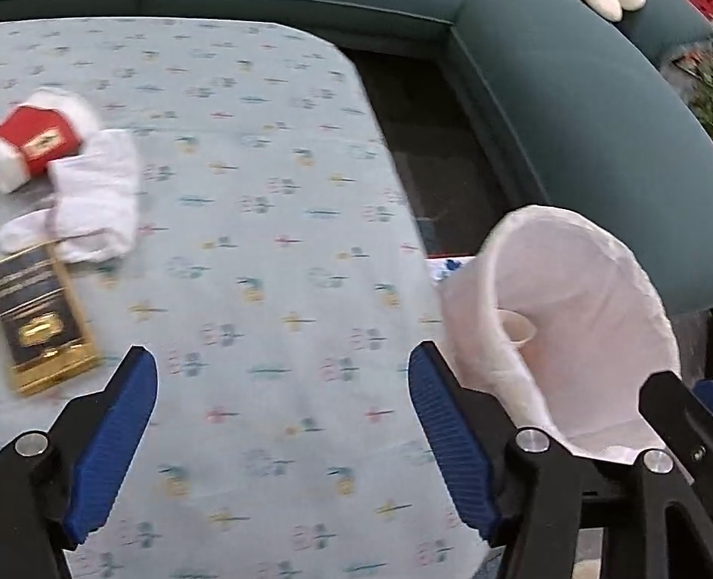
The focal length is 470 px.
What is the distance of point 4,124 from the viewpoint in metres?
0.262

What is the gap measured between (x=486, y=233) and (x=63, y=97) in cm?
93.1

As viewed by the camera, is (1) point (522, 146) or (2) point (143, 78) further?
(1) point (522, 146)

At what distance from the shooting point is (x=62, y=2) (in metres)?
0.609

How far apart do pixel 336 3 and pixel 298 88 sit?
1.769 ft

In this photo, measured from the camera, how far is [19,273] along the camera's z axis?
23.7 cm

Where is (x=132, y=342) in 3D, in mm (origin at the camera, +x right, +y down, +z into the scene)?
(-134, 35, 259)

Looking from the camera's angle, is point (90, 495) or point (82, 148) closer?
point (90, 495)

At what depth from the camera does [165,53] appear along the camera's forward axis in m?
0.392

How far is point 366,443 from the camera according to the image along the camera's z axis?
27.9cm

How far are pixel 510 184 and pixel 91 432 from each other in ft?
2.831

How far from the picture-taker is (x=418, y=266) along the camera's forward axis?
357 millimetres

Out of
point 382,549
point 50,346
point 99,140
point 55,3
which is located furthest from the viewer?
point 55,3

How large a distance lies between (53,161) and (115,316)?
121mm

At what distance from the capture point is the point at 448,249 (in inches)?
38.83

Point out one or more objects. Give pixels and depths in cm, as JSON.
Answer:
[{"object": "gold-black packet", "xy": [40, 318], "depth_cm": 23.0}]

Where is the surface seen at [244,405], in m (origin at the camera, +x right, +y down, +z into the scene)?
(-0.064, 0.070, 0.265)

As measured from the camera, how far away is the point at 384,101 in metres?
1.170
